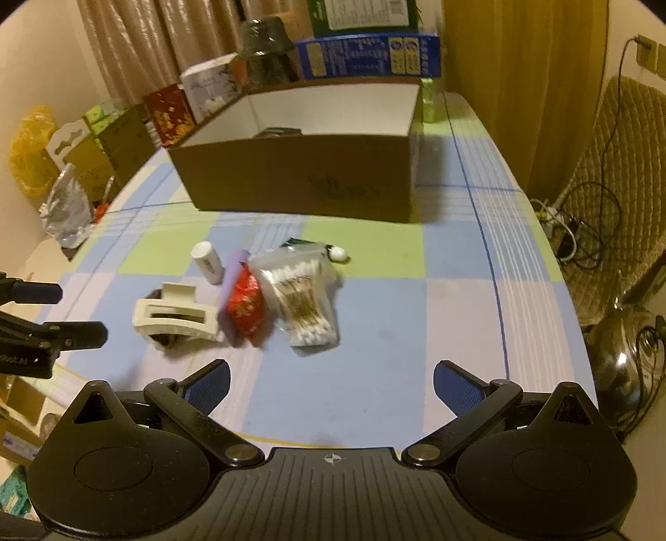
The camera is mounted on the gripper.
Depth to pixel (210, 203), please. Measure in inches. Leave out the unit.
17.6

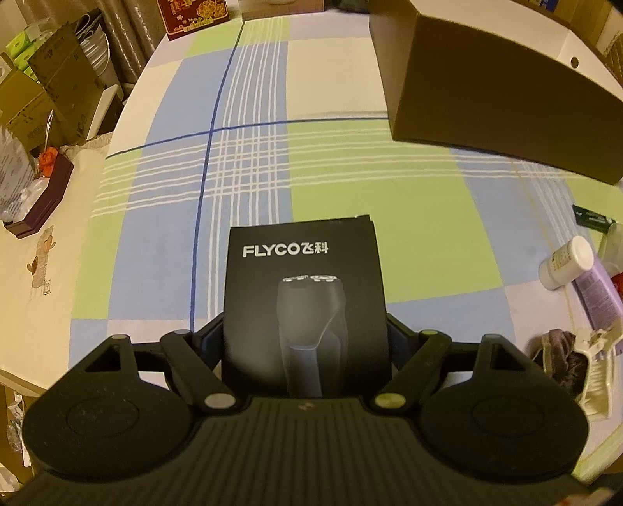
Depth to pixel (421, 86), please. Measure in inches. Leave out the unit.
7.0

